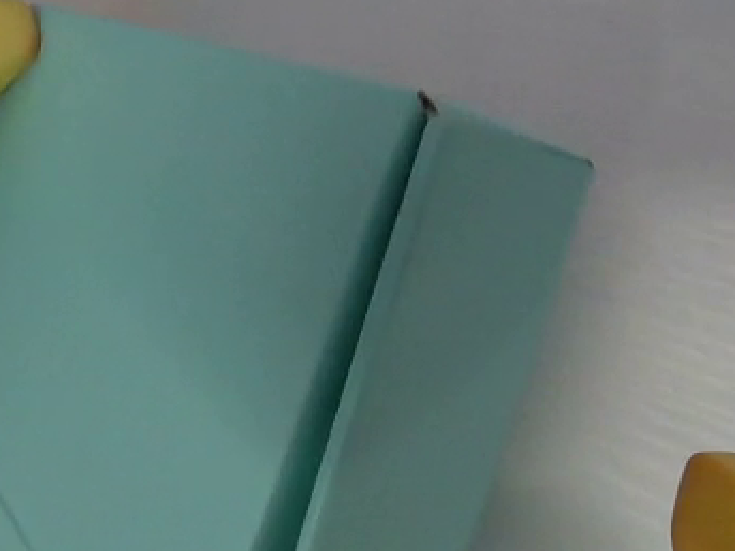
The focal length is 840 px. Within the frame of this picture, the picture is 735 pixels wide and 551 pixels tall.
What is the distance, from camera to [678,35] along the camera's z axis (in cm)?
15.2

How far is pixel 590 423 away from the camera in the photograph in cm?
16.2

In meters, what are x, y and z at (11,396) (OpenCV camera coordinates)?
(-0.072, 0.025, 0.165)

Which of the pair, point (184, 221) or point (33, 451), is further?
point (33, 451)

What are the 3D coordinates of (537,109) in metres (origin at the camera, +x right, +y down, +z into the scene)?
(0.033, -0.033, 0.166)

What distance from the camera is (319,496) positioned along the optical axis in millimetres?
113

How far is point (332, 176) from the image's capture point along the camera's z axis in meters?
0.111

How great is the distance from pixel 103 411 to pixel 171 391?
2.0 centimetres

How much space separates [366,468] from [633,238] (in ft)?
0.233

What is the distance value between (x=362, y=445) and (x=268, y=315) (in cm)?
2.1

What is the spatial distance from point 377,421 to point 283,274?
0.023m

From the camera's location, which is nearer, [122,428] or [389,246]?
[389,246]

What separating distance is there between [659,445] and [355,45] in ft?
0.334

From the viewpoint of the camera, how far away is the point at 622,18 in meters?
0.157

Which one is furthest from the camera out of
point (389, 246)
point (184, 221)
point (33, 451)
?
point (33, 451)

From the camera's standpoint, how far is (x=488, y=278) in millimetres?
122

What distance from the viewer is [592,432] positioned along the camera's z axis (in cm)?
16.2

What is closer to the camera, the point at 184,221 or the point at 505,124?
the point at 184,221

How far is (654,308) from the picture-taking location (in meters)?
0.156

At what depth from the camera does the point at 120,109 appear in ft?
0.488

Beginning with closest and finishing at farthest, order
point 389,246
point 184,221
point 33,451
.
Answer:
1. point 389,246
2. point 184,221
3. point 33,451

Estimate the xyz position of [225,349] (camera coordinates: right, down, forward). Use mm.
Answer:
(-21, 11, 122)
